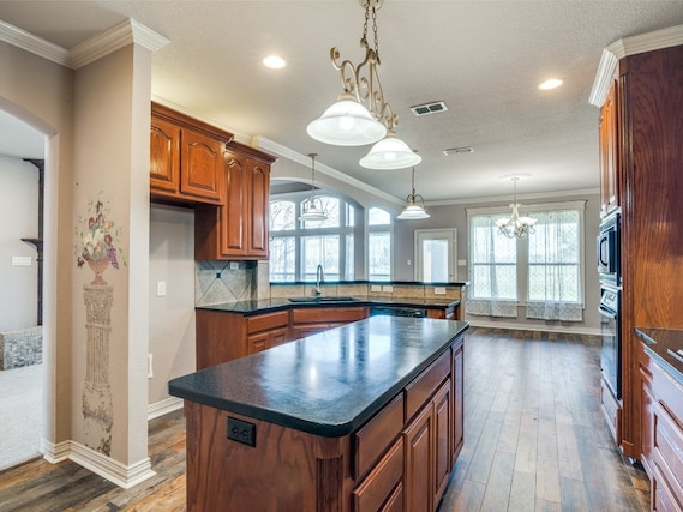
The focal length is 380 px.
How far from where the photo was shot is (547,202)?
24.0 feet

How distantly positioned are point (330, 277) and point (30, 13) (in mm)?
7430

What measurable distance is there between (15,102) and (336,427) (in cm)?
262

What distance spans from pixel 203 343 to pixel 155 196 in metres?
1.48

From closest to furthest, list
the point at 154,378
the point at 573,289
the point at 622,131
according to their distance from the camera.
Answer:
the point at 622,131, the point at 154,378, the point at 573,289

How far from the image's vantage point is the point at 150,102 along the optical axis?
236 cm

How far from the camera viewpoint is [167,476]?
225cm

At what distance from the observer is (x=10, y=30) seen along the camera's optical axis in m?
2.11

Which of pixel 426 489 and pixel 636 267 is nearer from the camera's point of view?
pixel 426 489

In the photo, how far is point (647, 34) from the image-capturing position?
7.45 ft

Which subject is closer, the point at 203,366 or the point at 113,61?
the point at 113,61

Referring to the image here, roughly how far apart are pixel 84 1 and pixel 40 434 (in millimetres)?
2886

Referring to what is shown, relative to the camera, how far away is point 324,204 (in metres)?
9.12

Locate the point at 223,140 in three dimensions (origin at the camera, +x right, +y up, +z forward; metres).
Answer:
(-1.01, 0.99, 3.24)

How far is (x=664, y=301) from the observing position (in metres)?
2.27

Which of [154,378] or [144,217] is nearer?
[144,217]

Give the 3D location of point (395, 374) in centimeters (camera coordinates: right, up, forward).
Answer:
(19, -43, 138)

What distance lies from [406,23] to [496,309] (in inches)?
260

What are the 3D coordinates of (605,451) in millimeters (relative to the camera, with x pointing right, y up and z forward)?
(1802, -1337, 2633)

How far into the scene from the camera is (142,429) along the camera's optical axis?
225 cm

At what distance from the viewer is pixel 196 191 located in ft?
9.78

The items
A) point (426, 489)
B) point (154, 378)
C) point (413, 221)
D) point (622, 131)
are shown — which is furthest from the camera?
point (413, 221)

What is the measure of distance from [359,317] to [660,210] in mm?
2672
